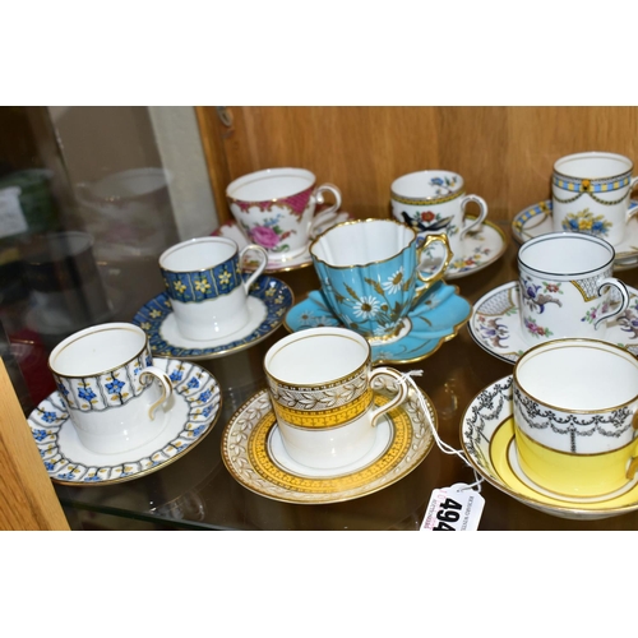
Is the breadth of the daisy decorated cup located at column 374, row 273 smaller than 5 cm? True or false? False
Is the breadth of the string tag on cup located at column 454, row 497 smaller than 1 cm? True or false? False
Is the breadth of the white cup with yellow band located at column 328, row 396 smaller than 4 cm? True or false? False
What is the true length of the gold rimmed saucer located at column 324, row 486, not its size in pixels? About 11.4 cm
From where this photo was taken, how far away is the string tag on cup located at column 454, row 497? About 65.3 cm
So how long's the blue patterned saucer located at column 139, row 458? About 10.9 cm
